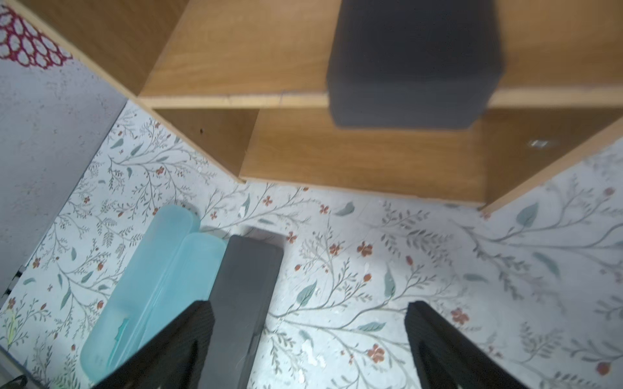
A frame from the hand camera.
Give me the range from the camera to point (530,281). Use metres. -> About 0.212 metres
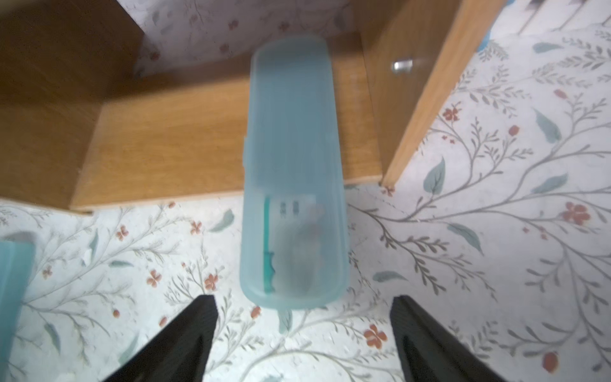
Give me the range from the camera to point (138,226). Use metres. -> About 0.219 metres
